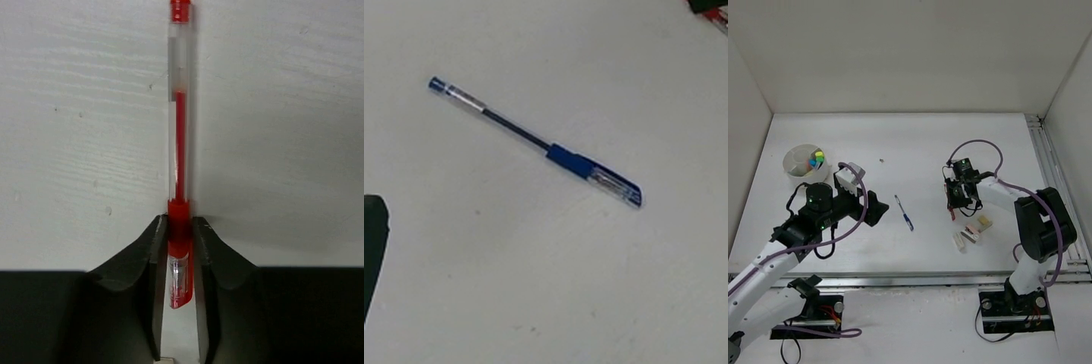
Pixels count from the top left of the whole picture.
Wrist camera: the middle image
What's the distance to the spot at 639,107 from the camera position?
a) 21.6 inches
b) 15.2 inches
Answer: b) 15.2 inches
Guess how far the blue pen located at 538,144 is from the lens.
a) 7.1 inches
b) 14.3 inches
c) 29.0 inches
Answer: b) 14.3 inches
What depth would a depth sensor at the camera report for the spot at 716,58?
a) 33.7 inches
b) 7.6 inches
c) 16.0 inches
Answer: c) 16.0 inches
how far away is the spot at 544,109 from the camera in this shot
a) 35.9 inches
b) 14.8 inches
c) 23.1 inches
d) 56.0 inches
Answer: b) 14.8 inches
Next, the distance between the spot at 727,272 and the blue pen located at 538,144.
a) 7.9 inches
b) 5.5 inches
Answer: b) 5.5 inches
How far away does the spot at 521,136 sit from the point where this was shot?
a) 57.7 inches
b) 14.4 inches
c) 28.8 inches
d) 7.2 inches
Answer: b) 14.4 inches
